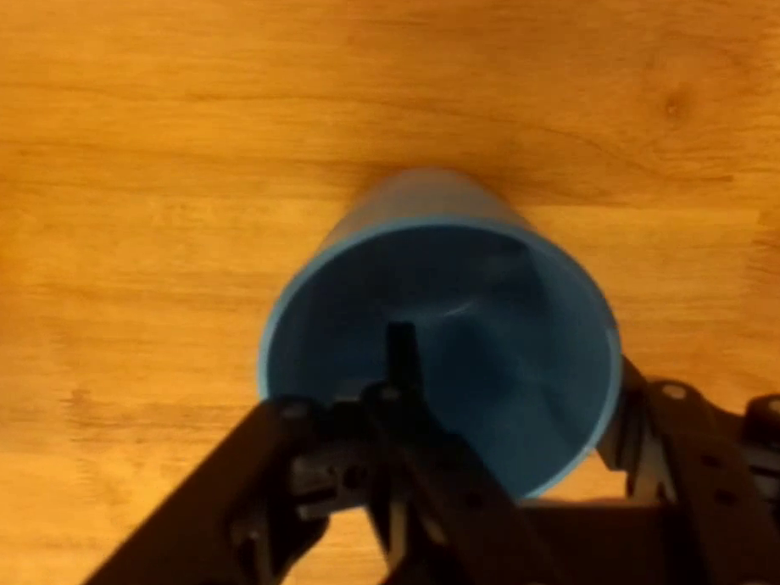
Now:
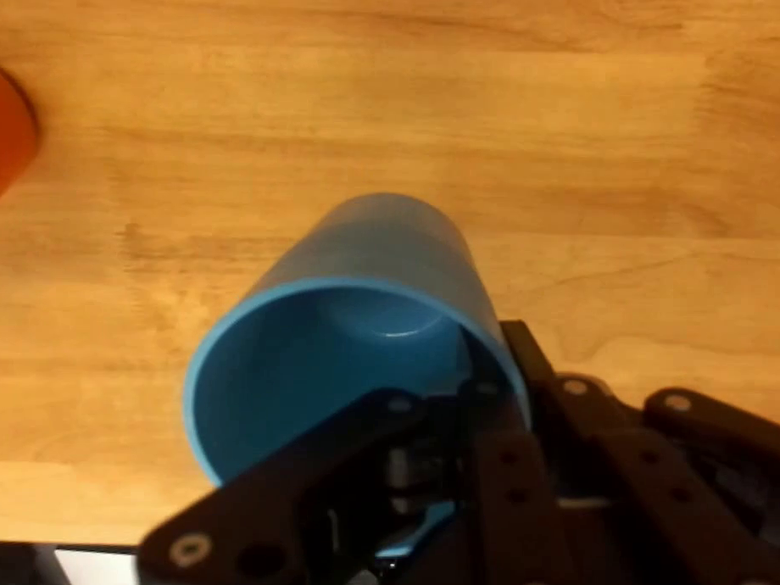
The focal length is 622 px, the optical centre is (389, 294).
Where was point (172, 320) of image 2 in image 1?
[126, 493]
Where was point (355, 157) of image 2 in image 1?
hidden
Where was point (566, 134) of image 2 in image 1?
hidden
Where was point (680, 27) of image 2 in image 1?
[730, 179]
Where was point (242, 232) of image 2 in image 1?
[210, 399]
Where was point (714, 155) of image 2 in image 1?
[770, 318]
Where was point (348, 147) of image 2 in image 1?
hidden
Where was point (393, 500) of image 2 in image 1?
on the gripper
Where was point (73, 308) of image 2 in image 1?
[9, 480]
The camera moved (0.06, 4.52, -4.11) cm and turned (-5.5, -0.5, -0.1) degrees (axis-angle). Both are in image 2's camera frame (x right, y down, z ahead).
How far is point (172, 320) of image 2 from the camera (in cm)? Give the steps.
Match in image 1: (126, 493)
Lens distortion: small
Corrected for the turn = (126, 493) rotated by (5.5, 0.5, 0.1) degrees = (139, 428)
Disparity in y = 428 - 320 = 108 px
Pixels from centre = 428 - 294 = 134 px
Depth = (focal length * move down - pixels from centre * move ahead) / disparity = (622 * 4.52 - 134 * (-4.11)) / 108 = (2811.44 - (-550.74)) / 108 = 3362.18 / 108 = 31.1 cm
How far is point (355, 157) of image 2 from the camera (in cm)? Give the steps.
Match in image 1: hidden, so can't triangulate
Depth: about 26.3 cm
